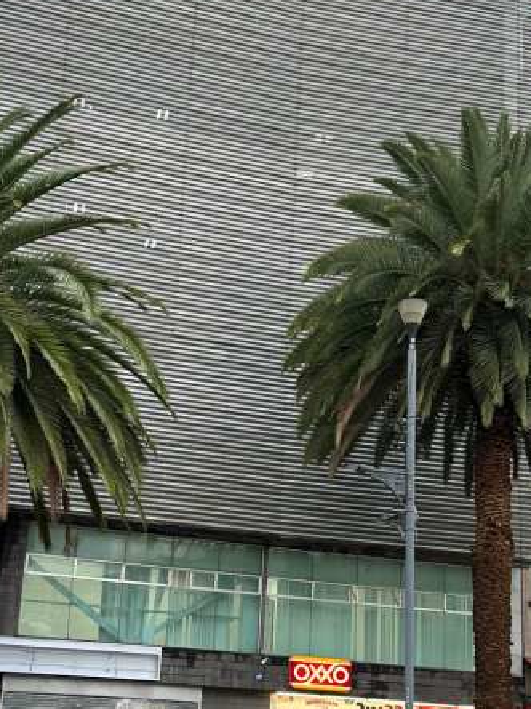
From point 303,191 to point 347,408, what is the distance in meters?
12.0

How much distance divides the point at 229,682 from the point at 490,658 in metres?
10.3

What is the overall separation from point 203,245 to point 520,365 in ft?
43.9

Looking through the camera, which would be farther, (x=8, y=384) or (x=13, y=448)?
(x=13, y=448)

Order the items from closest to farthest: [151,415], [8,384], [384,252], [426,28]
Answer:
[8,384], [384,252], [151,415], [426,28]

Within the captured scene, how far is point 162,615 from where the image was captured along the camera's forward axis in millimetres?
32399

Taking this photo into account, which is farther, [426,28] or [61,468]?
[426,28]

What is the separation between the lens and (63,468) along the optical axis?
19350mm

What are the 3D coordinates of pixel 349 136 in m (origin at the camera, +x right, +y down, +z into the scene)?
(2.59, -6.72, 37.64)

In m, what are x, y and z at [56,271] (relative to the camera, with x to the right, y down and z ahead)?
(-3.66, -1.44, 20.84)

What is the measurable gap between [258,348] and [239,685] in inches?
380

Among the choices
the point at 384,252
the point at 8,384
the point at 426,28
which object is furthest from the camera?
the point at 426,28

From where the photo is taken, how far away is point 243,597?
3340 cm

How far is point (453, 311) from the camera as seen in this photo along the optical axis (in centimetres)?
2555

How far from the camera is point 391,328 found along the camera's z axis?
83.0 feet

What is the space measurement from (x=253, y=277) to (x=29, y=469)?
16987 mm

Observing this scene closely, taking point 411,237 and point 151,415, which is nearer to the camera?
point 411,237

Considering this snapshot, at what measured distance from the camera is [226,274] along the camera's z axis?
115 feet

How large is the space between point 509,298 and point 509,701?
26.8 feet

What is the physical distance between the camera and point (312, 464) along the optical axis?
33.1 m

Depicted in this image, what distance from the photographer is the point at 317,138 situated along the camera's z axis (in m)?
37.3

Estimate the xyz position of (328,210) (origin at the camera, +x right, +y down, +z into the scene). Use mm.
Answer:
(1910, -4345, 36683)

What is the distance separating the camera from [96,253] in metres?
33.4
